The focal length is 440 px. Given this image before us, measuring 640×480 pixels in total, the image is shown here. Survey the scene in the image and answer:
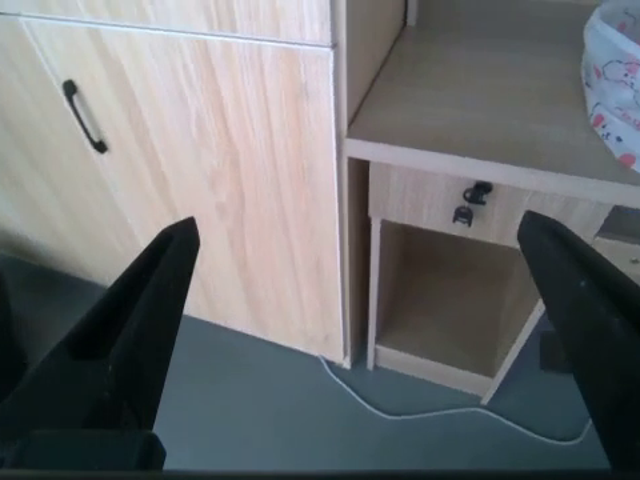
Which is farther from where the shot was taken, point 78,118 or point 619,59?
point 78,118

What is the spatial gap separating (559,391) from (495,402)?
14.7 centimetres

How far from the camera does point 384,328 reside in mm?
952

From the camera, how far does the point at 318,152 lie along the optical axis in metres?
0.552

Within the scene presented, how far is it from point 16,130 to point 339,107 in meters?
0.570

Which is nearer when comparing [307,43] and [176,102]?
[307,43]

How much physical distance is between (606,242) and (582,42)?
11.96 inches

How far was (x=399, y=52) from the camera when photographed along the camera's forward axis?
2.085ft

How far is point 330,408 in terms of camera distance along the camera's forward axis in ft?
3.136

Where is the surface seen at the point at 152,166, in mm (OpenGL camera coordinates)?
(-255, 112, -669)

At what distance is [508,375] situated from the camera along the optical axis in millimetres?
999

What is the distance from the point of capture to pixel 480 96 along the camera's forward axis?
56.0 cm

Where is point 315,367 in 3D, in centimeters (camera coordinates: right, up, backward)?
(-0.8, -30.0, -101.2)

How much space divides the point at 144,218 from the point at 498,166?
0.593 meters

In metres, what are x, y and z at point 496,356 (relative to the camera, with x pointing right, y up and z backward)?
(0.361, -0.239, -0.881)

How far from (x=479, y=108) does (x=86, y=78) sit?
1.694 feet

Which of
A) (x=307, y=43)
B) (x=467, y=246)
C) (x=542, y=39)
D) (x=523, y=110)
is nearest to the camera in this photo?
(x=307, y=43)

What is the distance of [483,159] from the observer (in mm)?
486

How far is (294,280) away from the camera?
30.43 inches

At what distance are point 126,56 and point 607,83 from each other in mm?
561

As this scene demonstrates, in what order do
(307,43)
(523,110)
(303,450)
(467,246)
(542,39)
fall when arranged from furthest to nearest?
1. (467,246)
2. (303,450)
3. (542,39)
4. (523,110)
5. (307,43)

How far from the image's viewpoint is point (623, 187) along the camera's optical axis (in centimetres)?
45.3

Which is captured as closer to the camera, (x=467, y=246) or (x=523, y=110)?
(x=523, y=110)
